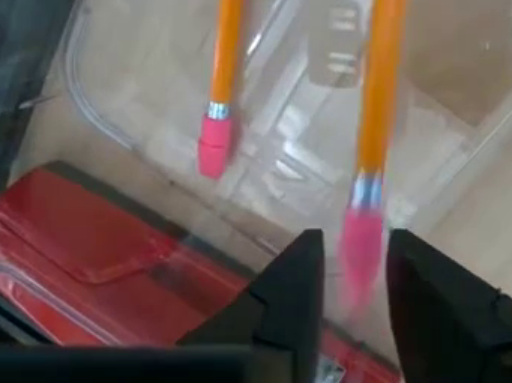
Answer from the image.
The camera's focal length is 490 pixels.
left or right of the gripper, the orange pencil at (216, 120)? left
Estimate the camera's range to the orange pencil at (216, 120). (in inches) Digits only. 6.9
Tell me the up/down offset of the orange pencil at (216, 120) relative to the end effector's line of sight in the wrist image. (in inches) up: 0.5
